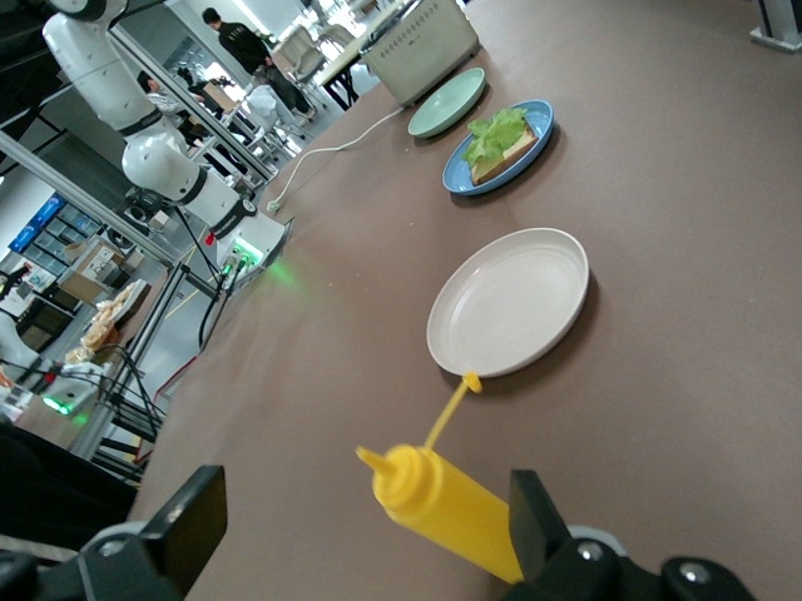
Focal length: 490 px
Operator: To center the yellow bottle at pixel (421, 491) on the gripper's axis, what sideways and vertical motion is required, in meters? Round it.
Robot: right 0.02 m and down 0.06 m
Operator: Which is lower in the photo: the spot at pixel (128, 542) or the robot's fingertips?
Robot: the spot at pixel (128, 542)
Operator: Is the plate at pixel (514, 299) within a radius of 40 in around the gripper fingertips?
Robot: yes
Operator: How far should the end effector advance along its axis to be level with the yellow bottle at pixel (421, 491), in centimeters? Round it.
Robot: approximately 11 cm
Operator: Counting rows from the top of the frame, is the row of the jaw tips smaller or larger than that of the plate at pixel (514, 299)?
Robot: larger
